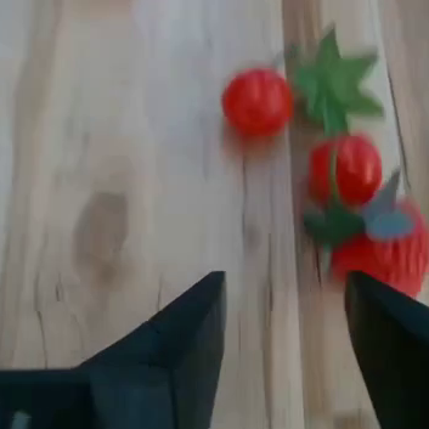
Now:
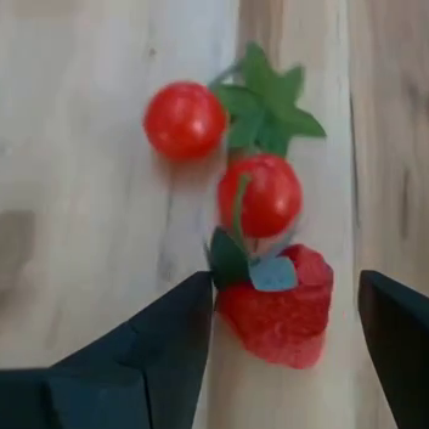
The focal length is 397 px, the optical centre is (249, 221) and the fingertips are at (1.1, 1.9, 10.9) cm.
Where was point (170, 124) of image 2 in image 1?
[249, 104]
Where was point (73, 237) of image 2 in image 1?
[163, 213]
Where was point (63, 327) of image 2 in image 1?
[164, 294]
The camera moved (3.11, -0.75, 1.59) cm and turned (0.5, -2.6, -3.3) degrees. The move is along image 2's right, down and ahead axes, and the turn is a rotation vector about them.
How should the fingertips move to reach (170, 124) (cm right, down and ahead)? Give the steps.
In image 1: (249, 104)
Lens distortion: small
Without the rotation = (249, 104) rotated by (-0.5, 2.6, 3.3) degrees = (274, 108)
Parallax in x = 274 - 170 = 104 px
Pixels from centre = 274 - 249 = 25 px
Depth = (focal length * move right - pixels from centre * move ahead) / parallax = (397 * 3.11 - 25 * 1.59) / 104 = (1234.67 - 39.75) / 104 = 1194.92 / 104 = 11.5 cm
Right of the camera = (x - centre x) * depth / focal length = (170 - 249) * 11.5 / 397 = -2.3 cm
Down from the camera = (y - centre y) * depth / focal length = (124 - 221) * 11.5 / 397 = -2.8 cm
From the fingertips = (right, down, depth) - fingertips = (-2.3, -2.8, 11.5) - (1.1, 1.9, 10.9) = (-3.4, -4.7, 0.6) cm
If I closed now, would that point be between the fingertips? no
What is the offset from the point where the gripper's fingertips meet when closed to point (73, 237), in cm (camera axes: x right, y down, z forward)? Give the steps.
In image 1: (163, 213)
Lens distortion: small
Without the rotation = (163, 213) rotated by (-0.5, 2.6, 3.3) degrees = (182, 212)
Parallax in x = 182 - 73 = 109 px
Pixels from centre = 182 - 249 = -67 px
Depth = (focal length * move right - pixels from centre * move ahead) / parallax = (397 * 3.11 - (-67) * 1.59) / 109 = (1234.67 - (-106.53)) / 109 = 1341.2 / 109 = 12.3 cm
Right of the camera = (x - centre x) * depth / focal length = (73 - 249) * 12.3 / 397 = -5.5 cm
Down from the camera = (y - centre y) * depth / focal length = (237 - 221) * 12.3 / 397 = 0.5 cm
From the fingertips = (right, down, depth) - fingertips = (-5.5, 0.5, 12.3) - (1.1, 1.9, 10.9) = (-6.6, -1.4, 1.4) cm
If I closed now, would that point be between the fingertips? no
